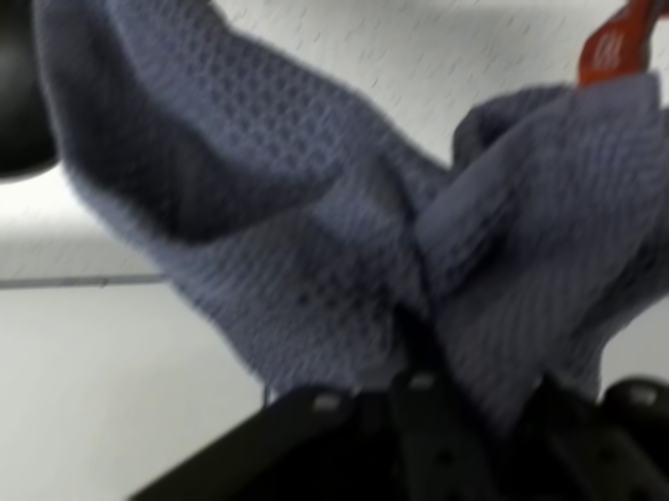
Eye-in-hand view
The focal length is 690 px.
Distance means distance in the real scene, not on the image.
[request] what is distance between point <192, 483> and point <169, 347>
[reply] Straight line: 393 millimetres.
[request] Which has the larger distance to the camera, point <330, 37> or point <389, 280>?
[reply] Point <330, 37> is more distant.
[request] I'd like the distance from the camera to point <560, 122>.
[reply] Looks like 131 millimetres.
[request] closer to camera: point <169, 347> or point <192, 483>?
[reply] That's point <192, 483>.
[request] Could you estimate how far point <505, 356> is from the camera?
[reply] About 123 millimetres from the camera.
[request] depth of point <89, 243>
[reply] It's roughly 473 millimetres from the lens.
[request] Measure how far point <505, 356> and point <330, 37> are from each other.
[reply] Around 270 millimetres.
